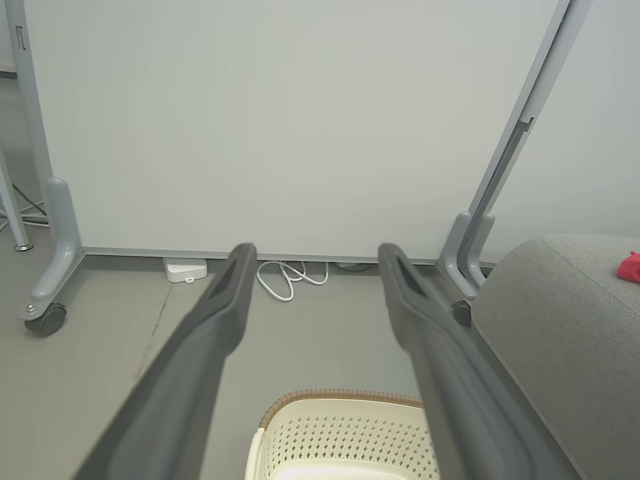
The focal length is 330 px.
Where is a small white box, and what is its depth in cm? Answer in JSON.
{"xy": [184, 269], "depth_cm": 78.8}
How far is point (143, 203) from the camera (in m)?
0.69
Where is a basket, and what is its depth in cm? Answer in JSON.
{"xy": [335, 434], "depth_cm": 47.7}
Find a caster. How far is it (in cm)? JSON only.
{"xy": [45, 325], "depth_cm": 58.6}
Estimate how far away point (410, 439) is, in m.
0.48
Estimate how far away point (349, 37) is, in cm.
59.7
